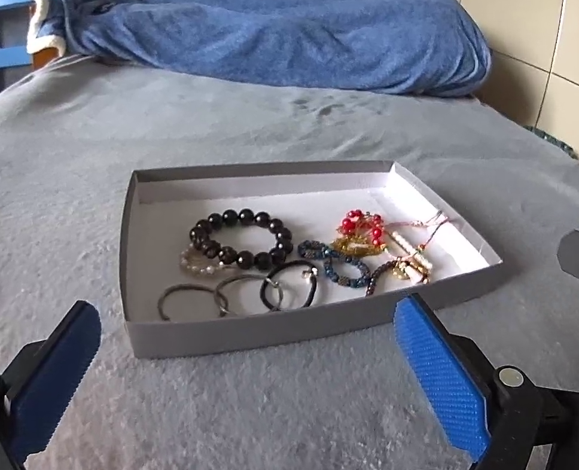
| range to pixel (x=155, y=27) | 82 cm |
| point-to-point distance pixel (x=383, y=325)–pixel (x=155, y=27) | 94 cm |
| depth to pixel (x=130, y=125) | 50 cm |
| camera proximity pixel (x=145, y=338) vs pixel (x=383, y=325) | pixel (x=145, y=338) |
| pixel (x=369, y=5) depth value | 96 cm |
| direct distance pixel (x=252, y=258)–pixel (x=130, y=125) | 36 cm |
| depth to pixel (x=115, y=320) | 22 cm |
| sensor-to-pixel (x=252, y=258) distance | 28 cm |
